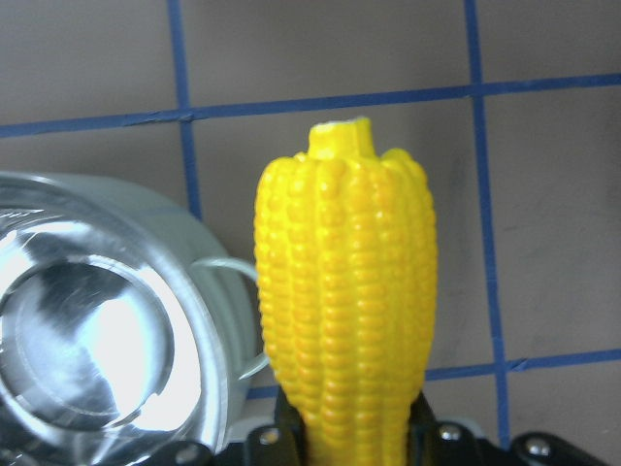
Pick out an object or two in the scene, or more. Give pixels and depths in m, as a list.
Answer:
- pot (98, 331): 0.347 m
- corn (344, 292): 0.107 m

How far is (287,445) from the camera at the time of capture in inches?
4.32

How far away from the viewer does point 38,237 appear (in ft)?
1.072

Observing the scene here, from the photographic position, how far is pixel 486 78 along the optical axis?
1.242 ft

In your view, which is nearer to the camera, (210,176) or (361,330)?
(361,330)

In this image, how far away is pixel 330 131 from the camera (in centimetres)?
11.6

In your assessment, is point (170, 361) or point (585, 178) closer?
point (170, 361)

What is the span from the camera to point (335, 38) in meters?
0.377

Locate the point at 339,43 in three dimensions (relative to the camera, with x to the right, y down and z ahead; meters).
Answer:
(0.023, -0.160, 0.377)

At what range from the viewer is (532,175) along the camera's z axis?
1.258 ft

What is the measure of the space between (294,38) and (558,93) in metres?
0.227

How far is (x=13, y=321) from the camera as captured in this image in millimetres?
344

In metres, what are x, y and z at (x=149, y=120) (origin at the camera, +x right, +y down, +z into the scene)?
(-0.135, -0.095, 0.375)

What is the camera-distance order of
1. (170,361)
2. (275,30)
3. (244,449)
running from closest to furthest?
(244,449), (170,361), (275,30)

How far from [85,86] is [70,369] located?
0.230 meters

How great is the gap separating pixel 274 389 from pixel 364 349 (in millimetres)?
274

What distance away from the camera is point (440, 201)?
0.383 meters

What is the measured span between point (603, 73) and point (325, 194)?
38.7 cm
